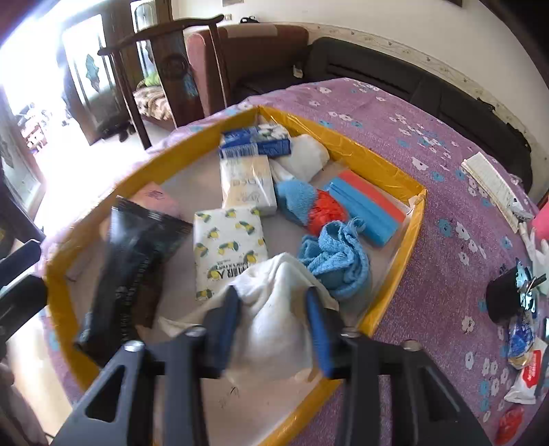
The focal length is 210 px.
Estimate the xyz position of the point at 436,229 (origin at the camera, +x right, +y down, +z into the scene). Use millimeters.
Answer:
(193, -9, 189)

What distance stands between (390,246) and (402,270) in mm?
53

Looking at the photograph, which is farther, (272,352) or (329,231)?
(329,231)

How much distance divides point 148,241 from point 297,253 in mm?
113

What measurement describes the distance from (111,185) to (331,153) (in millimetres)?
276

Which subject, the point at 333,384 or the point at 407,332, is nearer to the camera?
the point at 333,384

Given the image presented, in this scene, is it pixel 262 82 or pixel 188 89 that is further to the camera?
pixel 262 82

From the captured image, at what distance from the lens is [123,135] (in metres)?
1.743

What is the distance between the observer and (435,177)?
232mm

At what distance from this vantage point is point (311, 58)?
1.093 m

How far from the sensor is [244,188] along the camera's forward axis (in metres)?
0.180

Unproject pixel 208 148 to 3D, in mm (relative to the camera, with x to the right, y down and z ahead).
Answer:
(-74, -104, 224)

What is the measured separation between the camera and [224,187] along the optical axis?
0.183 meters

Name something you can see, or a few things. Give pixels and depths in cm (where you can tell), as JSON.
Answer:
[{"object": "shallow yellow-rimmed tray", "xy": [395, 274], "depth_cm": 12.6}, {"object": "blue towel", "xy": [338, 261], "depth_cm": 12.6}, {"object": "lemon-print tissue pack", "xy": [228, 247], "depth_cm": 14.3}, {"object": "white cloth", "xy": [275, 316], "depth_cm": 9.7}, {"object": "black snack bag", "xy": [130, 271], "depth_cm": 11.2}, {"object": "black cup", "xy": [504, 298]}]

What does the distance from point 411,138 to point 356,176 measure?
23.3 cm

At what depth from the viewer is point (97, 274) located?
0.151 metres

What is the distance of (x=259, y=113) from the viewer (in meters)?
0.245

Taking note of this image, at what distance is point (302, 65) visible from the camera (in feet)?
3.837
